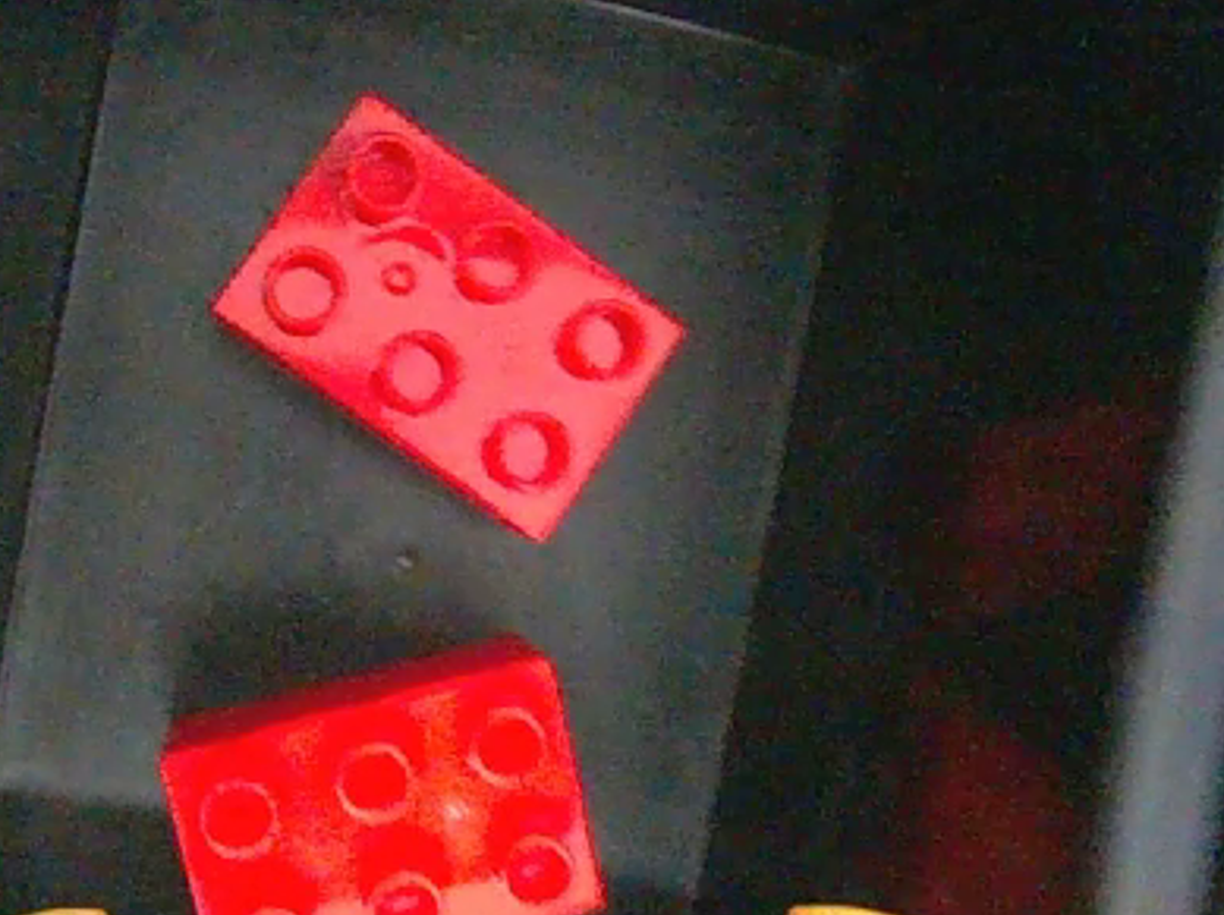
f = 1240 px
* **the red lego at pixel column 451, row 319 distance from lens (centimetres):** 14.5
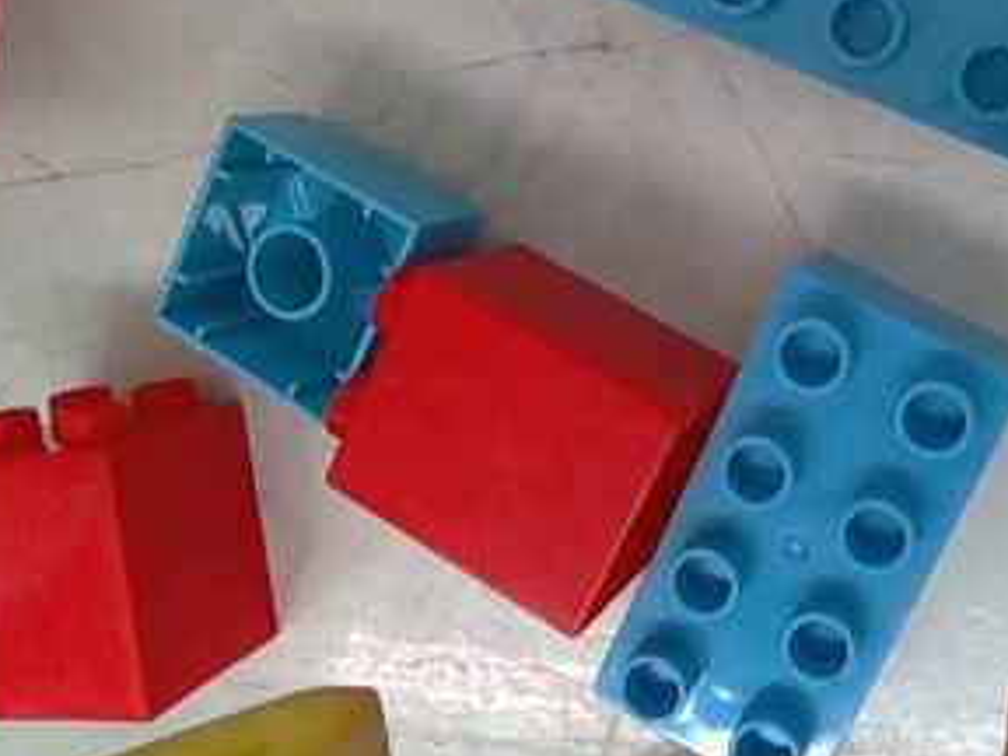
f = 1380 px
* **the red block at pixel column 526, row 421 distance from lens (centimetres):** 16.6
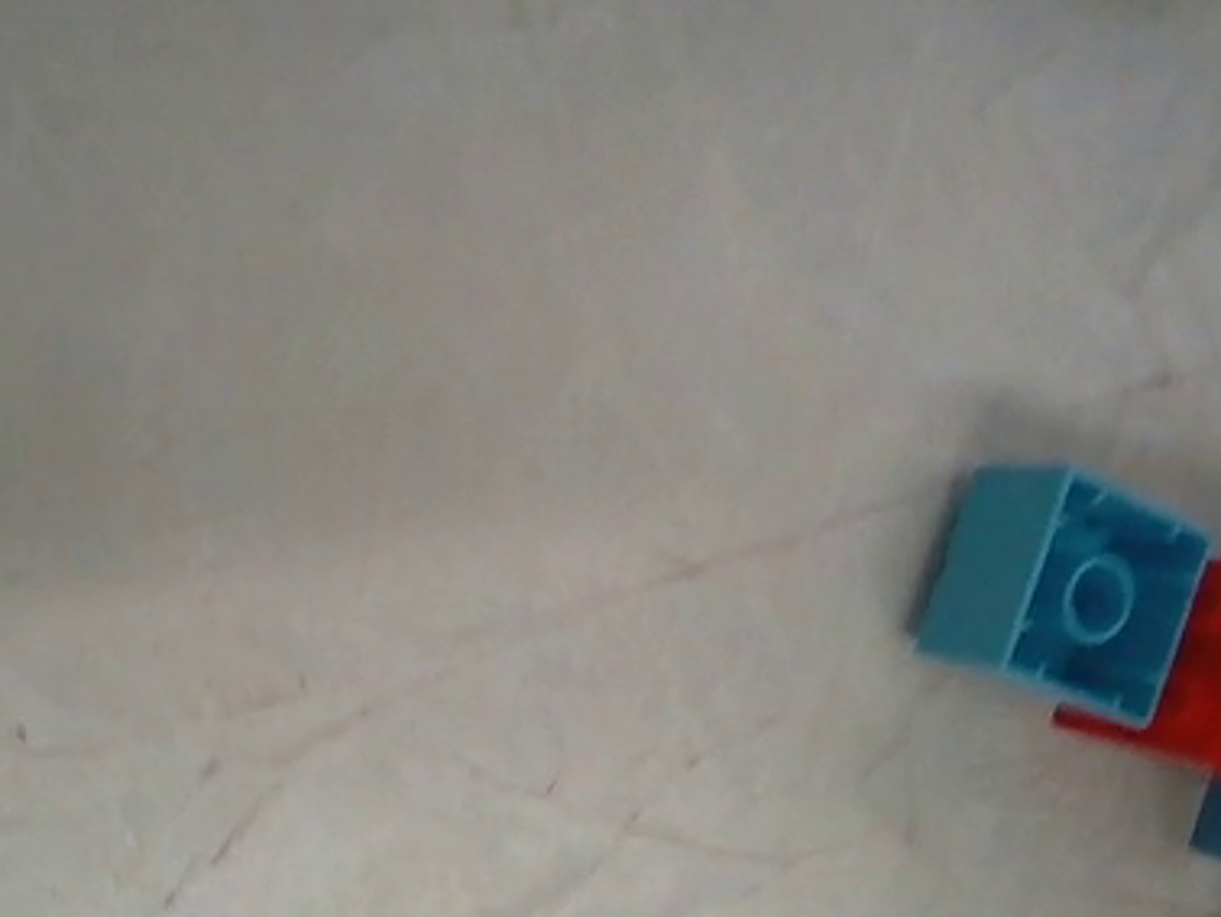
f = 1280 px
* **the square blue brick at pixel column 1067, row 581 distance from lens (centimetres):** 18.6
